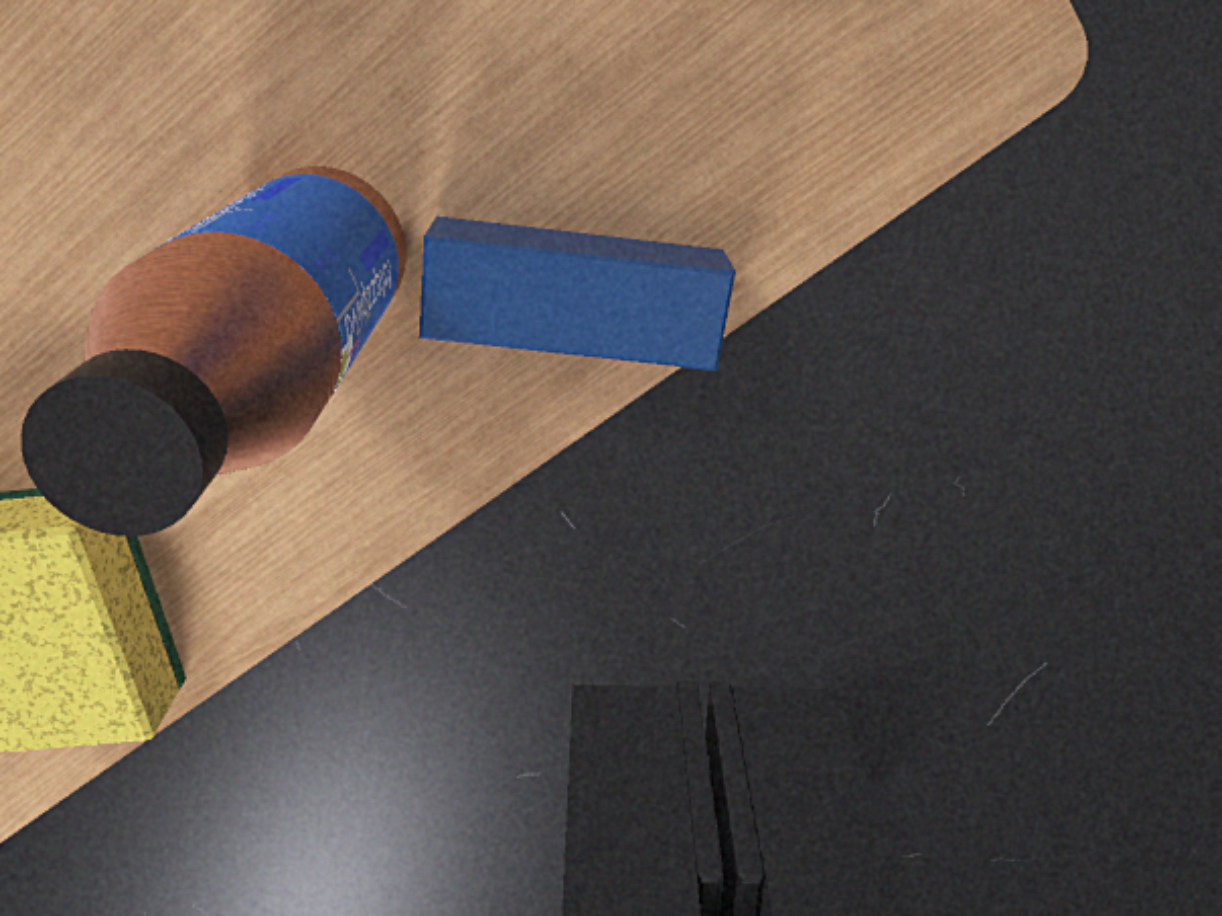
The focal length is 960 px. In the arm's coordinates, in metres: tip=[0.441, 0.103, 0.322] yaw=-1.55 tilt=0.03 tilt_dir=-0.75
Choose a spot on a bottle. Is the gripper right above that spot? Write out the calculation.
Bottle: at (215, 351)
Spot straight below the gripper: (617, 235)
Offset right in the image ≈ -0.078 m
Offset up in the image ≈ 0.006 m (measured parallel to the ground, though from here the point appears below the landing spot)
Image right, in the arm's axes = (cos(yaw), sin(yaw)) = (cos(-1.55), sin(-1.55)) = (0.021, -1.000)
Image up, in the arm's axes = (-sin(yaw), cos(yaw)) = (1.000, 0.021)
Move = offset right × image right + offset up × image up = -0.078 × (0.021, -1.000) + 0.006 × (1.000, 0.021) = (0.004, 0.078) m
New position = tip + move = (0.441, 0.103) + (0.004, 0.078) = (0.445, 0.181) m
Length of the move = √(0.004² + 0.078²) = 0.078 m
Lined up (within 0.02 m)? 0.078 ≥ 0.02, so no
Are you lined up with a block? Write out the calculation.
Block: at (574, 292)
Spot straight below the gripper: (617, 235)
Offset right in the image ≈ -0.012 m
Offset up in the image ≈ -0.011 m
Image right, in the arm's axes = (cos(yaw), sin(yaw)) = (cos(-1.55), sin(-1.55)) = (0.021, -1.000)
Image up, in the arm's axes = (-sin(yaw), cos(yaw)) = (1.000, 0.021)
Move = offset right × image right + offset up × image up = -0.012 × (0.021, -1.000) + (-0.011) × (1.000, 0.021) = (-0.011, 0.012) m
New position = tip + move = (0.441, 0.103) + (-0.011, 0.012) = (0.430, 0.115) m
Length of the move = √((-0.011)² + 0.012²) = 0.016 m
Lined up (within 0.02 m)? 0.016 < 0.02, so yes
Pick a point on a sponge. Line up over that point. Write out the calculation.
Sponge: at (51, 623)
Spot straight below the gripper: (617, 235)
Offset right in the image ≈ -0.183 m
Offset up in the image ≈ -0.121 m
Image right, in the arm's axes = (cos(yaw), sin(yaw)) = (cos(-1.55), sin(-1.55)) = (0.021, -1.000)
Image up, in the arm's axes = (-sin(yaw), cos(yaw)) = (1.000, 0.021)
Move = offset right × image right + offset up × image up = -0.183 × (0.021, -1.000) + (-0.121) × (1.000, 0.021) = (-0.125, 0.180) m
New position = tip + move = (0.441, 0.103) + (-0.125, 0.180) = (0.316, 0.283) m
Length of the move = √((-0.125)² + 0.180²) = 0.219 m
Lined up to begin with (within 0.02 m)? 0.219 ≥ 0.02, so no
